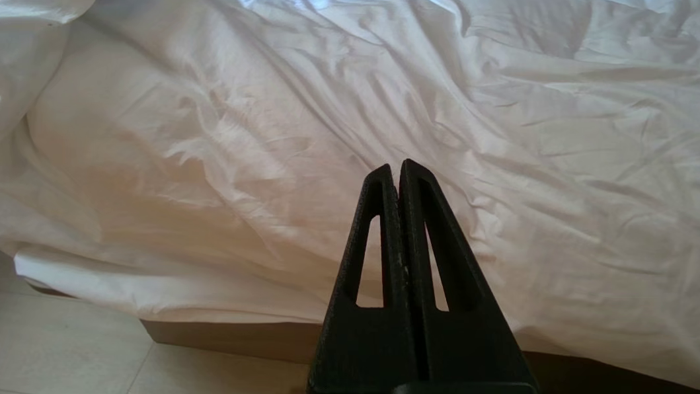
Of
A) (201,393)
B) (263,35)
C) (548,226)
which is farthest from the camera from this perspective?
(201,393)

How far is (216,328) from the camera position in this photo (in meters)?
0.758

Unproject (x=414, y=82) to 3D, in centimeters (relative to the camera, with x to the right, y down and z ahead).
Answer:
(6.5, -11.6, 44.3)

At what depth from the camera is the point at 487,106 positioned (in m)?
0.420

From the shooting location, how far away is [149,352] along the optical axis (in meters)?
0.852

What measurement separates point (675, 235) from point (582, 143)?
4.36 inches

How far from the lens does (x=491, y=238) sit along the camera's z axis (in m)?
0.381

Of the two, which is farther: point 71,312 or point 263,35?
point 71,312

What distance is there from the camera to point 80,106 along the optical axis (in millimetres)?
427

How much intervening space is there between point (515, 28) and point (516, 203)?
0.845 ft

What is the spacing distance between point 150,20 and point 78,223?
0.231 meters

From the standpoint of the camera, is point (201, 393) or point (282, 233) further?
point (201, 393)

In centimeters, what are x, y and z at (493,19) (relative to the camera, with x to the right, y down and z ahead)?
(17.8, -22.1, 53.7)

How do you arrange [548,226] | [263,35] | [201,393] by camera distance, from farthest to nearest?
[201,393] → [263,35] → [548,226]

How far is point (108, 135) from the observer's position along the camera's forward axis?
1.392ft

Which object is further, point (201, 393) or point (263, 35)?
point (201, 393)

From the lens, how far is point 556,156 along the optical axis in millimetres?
389

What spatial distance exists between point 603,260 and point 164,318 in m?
0.521

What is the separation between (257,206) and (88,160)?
0.180 m

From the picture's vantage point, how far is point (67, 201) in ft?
1.496

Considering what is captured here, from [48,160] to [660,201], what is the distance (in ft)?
1.925

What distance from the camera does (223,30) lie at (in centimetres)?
44.8

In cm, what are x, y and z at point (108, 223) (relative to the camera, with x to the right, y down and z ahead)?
(-25.5, 2.8, 46.2)
